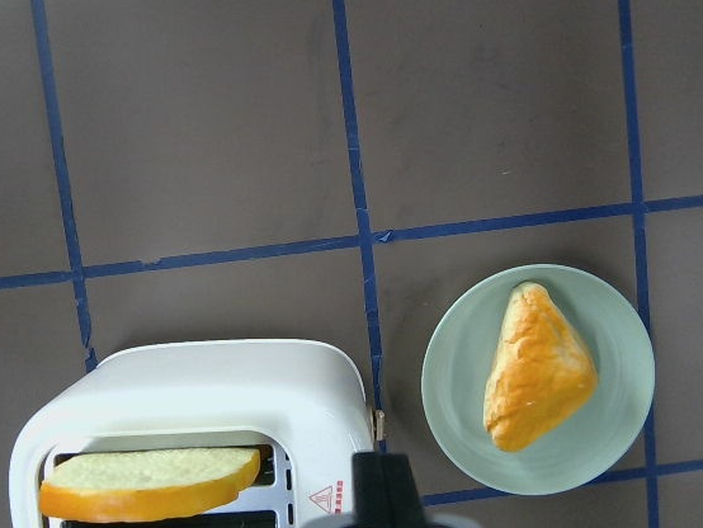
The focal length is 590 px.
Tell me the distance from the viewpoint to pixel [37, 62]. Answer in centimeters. 47.3 cm.
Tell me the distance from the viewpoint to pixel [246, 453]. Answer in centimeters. 34.3 cm.
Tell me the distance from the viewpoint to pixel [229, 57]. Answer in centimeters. 48.1 cm.
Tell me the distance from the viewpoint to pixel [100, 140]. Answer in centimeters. 48.2 cm.
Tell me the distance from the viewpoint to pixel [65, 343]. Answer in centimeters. 49.6 cm.
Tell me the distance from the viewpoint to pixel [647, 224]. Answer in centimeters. 51.4 cm.
